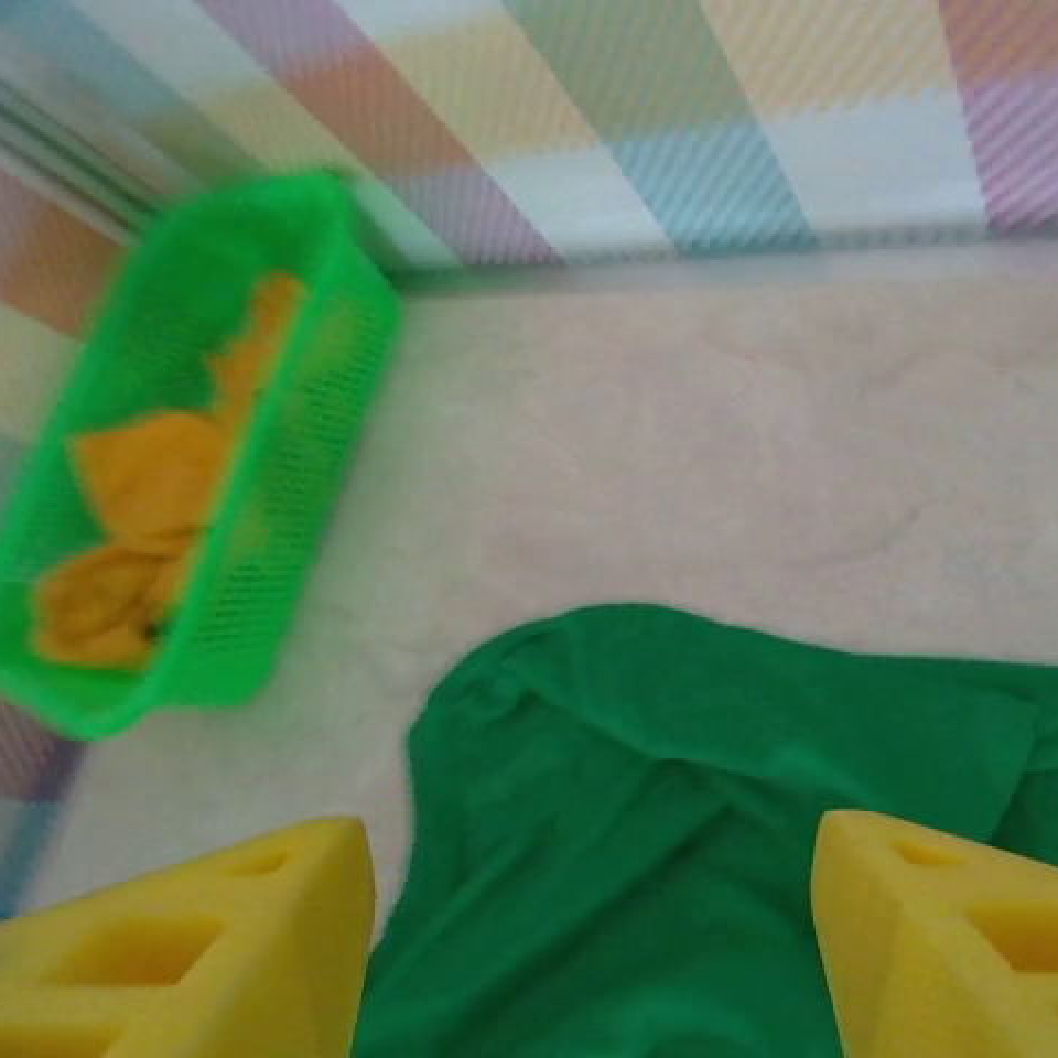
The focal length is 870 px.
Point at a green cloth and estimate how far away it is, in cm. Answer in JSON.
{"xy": [627, 770], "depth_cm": 39.8}
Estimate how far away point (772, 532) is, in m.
0.41
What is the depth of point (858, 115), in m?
0.38
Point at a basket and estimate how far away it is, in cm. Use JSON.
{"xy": [177, 303], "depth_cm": 68.2}
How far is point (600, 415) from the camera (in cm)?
48.7
